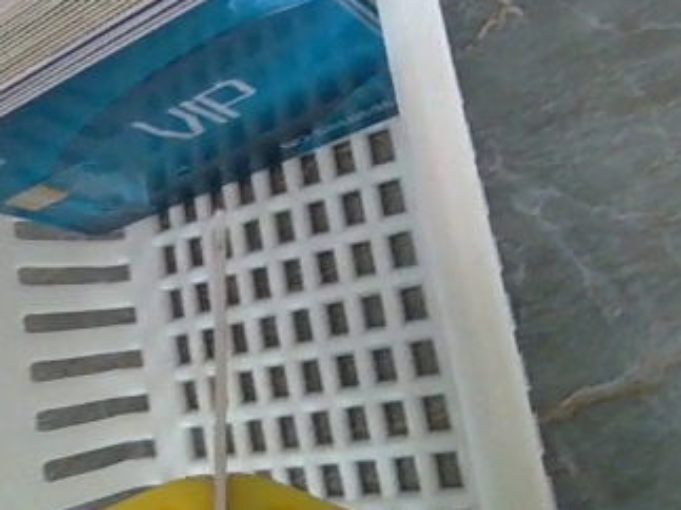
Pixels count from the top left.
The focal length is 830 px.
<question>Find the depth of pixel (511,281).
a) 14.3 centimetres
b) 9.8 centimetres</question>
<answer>a</answer>
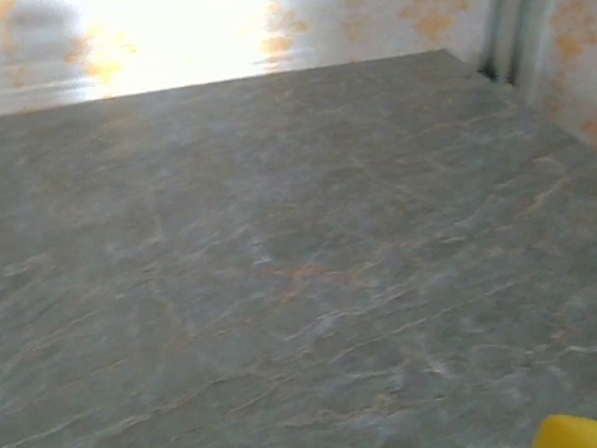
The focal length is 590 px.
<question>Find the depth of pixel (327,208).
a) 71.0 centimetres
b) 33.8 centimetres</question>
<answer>b</answer>
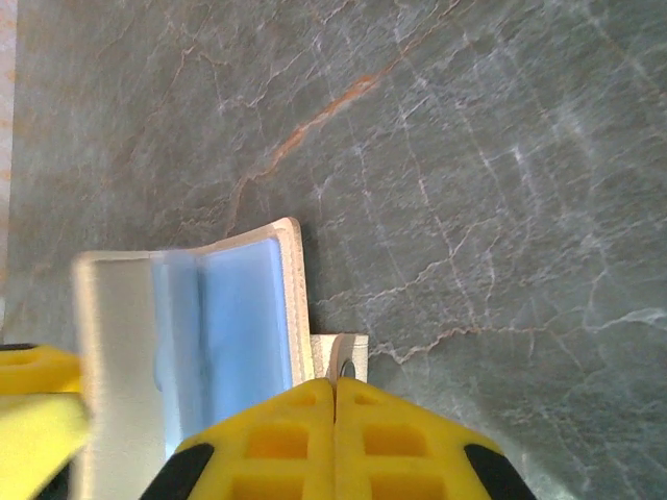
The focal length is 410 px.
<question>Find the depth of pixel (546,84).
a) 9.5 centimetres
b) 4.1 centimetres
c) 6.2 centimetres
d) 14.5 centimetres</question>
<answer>a</answer>
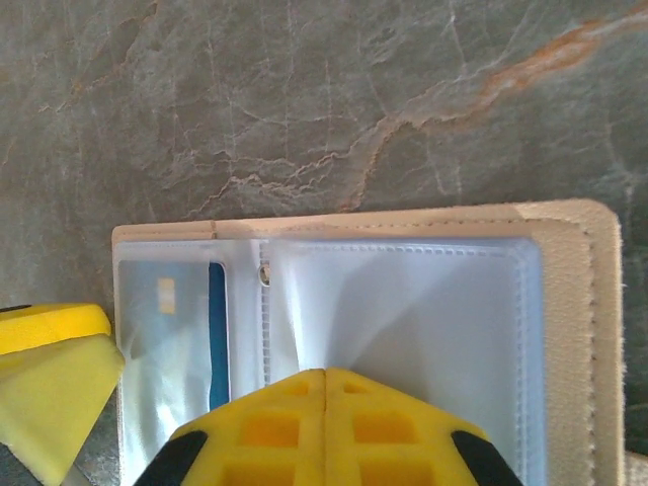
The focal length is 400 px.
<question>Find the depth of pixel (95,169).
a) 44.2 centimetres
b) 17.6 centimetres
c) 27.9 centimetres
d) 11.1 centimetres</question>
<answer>b</answer>
